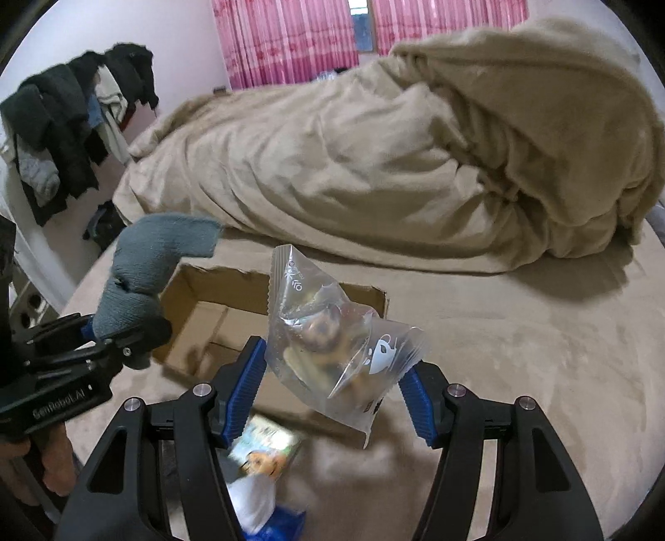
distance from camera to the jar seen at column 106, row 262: Not in view.
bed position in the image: column 520, row 354
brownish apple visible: No.
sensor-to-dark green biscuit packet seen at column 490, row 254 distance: No dark green biscuit packet visible.
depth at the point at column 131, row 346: 115 mm.
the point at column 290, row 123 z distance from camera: 349 mm.
